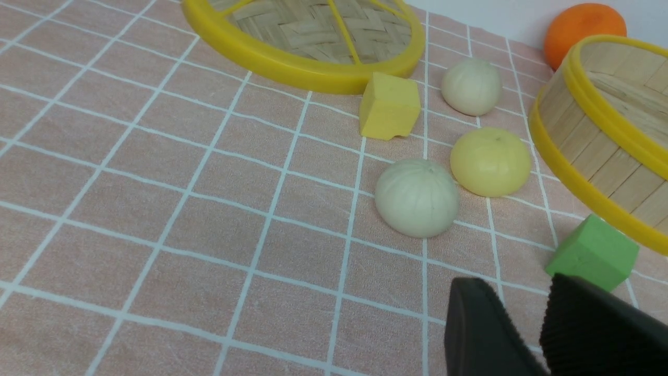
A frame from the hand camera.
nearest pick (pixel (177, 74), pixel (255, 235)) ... pixel (255, 235)
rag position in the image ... no rag in view
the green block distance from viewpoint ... 282 millimetres
